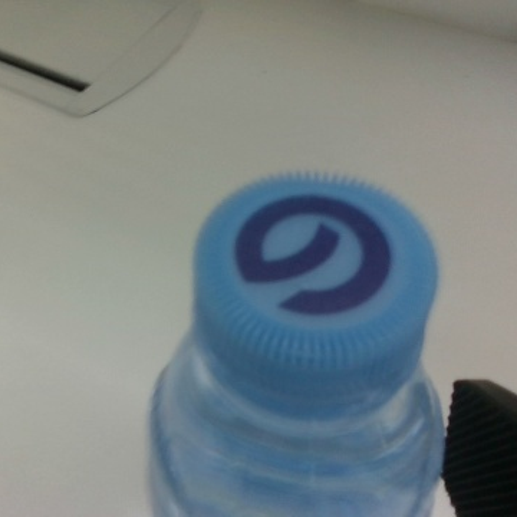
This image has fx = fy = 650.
The straight-line distance between the gripper tips and the bottle @ (297, 421) is 122 mm.
